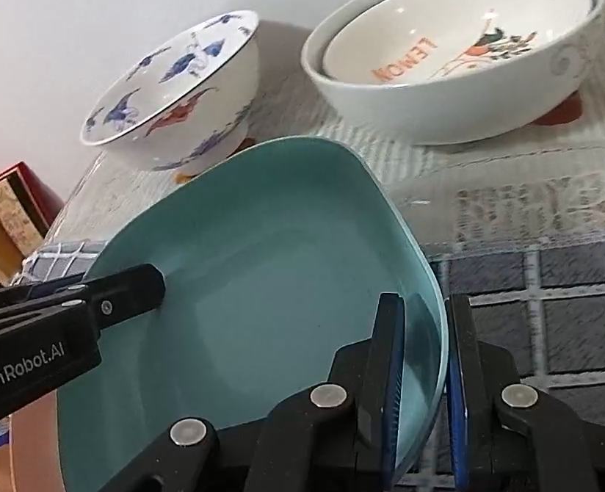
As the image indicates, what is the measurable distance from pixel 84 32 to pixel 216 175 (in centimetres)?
43.2

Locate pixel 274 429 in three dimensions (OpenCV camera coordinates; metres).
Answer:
(-0.006, 0.031, 0.073)

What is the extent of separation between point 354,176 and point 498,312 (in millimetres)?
86

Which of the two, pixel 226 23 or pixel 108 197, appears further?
pixel 108 197

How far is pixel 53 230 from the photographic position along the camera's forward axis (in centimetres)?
46.2

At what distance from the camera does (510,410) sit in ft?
0.23

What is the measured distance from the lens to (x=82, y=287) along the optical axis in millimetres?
150

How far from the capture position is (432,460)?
0.15 m

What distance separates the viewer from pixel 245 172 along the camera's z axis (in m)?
0.18

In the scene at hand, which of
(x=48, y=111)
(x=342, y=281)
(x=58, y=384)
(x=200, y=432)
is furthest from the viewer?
(x=48, y=111)

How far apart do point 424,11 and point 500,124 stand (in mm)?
163

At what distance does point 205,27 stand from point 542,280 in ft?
1.25

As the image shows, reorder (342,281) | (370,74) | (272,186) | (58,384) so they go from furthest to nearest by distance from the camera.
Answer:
(370,74)
(272,186)
(342,281)
(58,384)

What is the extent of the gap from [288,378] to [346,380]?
0.06 meters

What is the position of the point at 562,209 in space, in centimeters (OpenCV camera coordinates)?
(12.1, -1.5, 18.7)

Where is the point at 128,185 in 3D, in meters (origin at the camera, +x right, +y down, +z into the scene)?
(-0.178, -0.054, 0.430)

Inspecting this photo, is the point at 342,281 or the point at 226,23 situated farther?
the point at 226,23

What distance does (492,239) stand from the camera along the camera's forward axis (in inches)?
7.79

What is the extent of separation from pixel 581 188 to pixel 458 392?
160 millimetres

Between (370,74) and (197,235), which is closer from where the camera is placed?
(197,235)

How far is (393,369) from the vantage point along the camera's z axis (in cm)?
8.6

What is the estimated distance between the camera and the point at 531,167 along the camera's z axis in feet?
0.68

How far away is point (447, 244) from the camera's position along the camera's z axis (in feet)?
0.68
